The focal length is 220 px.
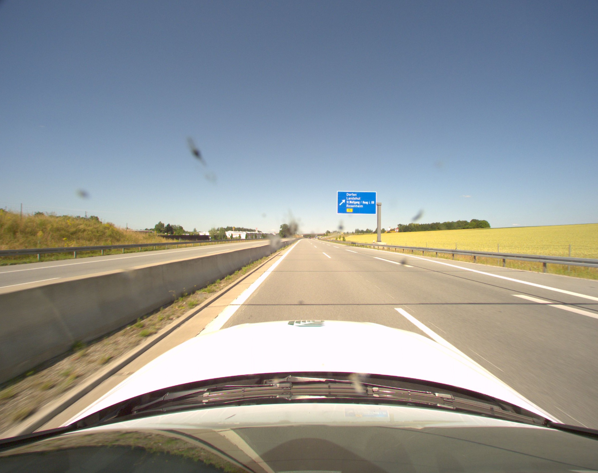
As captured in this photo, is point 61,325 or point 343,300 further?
point 343,300

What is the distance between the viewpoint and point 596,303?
5.01m

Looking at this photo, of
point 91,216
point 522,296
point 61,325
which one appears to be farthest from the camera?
point 91,216

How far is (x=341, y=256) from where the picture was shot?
59.0ft

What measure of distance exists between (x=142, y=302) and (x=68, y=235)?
930 inches

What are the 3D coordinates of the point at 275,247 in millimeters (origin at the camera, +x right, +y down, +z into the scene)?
(-2917, 1346, 23912)

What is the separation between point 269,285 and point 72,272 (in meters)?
8.54

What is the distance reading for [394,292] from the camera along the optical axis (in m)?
6.14

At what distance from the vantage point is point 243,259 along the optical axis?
1145cm

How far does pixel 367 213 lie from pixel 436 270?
3037cm

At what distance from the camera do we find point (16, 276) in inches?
322

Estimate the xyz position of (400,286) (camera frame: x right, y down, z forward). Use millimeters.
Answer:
(2988, 1554, 6868)

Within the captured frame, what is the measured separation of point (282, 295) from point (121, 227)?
101ft

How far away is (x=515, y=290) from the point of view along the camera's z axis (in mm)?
6261

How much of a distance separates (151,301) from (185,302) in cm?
74

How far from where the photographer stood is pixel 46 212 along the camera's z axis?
69.0 feet

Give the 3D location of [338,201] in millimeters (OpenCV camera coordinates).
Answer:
(6241, -5956, 39632)

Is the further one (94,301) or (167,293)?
(167,293)

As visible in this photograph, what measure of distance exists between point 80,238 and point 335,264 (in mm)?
23558

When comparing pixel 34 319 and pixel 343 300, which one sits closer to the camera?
pixel 34 319

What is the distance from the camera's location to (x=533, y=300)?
5.37m

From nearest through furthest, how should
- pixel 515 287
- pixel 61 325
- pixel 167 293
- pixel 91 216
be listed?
pixel 61 325 < pixel 167 293 < pixel 515 287 < pixel 91 216

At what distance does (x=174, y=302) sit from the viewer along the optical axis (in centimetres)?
502
